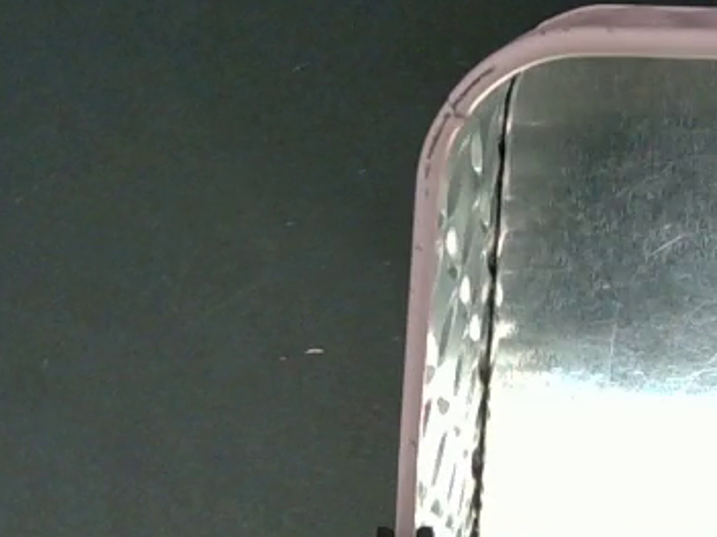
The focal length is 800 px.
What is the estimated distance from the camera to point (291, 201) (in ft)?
0.43

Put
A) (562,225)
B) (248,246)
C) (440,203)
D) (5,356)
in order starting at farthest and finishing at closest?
(5,356), (248,246), (562,225), (440,203)

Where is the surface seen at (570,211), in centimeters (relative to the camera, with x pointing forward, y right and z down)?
(11.1, 3.0, -0.8)

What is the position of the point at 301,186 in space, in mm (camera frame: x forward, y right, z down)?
(130, -9, -13)

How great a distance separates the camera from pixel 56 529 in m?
0.18

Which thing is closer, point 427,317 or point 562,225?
point 427,317

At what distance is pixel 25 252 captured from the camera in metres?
0.15

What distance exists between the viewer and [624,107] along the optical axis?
4.14 inches

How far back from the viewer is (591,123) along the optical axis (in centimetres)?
10.7

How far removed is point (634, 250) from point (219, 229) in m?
0.07

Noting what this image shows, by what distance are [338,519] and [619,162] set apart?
84mm

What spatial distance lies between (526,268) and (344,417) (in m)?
0.04

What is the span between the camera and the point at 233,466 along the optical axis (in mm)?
153

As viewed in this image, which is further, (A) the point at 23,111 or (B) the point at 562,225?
(A) the point at 23,111

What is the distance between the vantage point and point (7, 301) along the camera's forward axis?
16.0 cm

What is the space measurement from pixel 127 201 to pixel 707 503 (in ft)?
0.35

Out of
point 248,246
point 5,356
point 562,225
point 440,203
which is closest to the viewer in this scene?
point 440,203

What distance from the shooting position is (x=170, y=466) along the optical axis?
0.521 ft

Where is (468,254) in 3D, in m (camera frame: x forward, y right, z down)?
(0.107, 0.015, -0.002)

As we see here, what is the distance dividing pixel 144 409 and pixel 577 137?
97 millimetres

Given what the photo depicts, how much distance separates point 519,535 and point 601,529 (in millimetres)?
13

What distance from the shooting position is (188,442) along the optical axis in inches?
6.11

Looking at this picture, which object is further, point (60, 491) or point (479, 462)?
point (60, 491)
